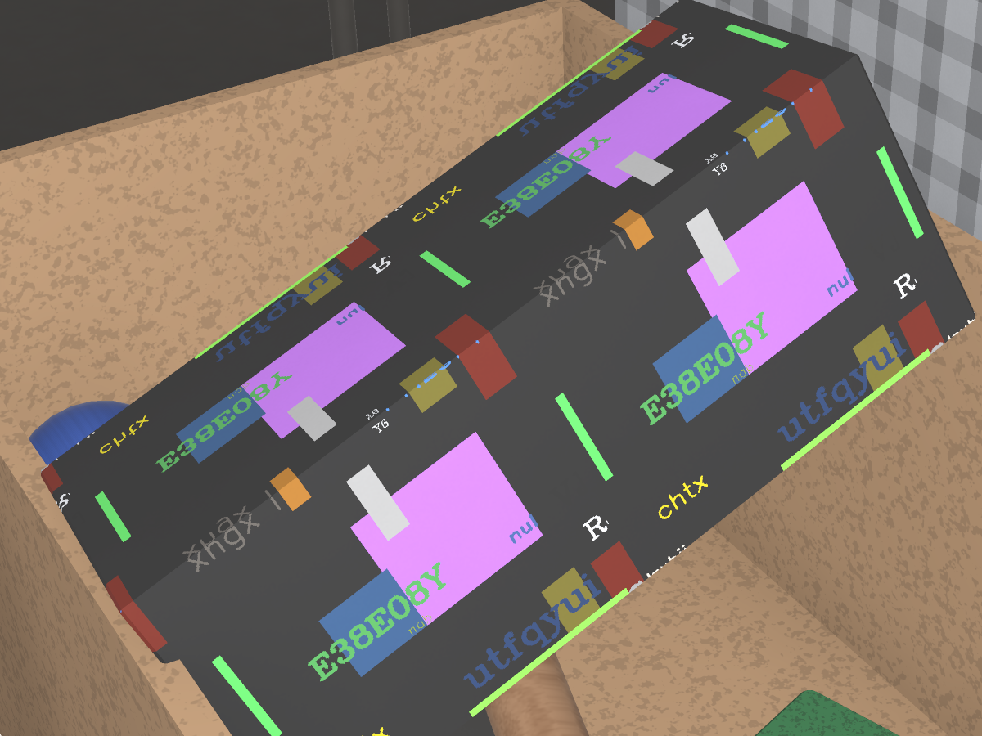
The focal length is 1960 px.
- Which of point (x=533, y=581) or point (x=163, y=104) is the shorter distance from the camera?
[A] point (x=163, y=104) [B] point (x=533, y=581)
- B
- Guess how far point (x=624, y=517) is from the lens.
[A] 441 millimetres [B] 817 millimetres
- A
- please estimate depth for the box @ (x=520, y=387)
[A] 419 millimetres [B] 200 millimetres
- A
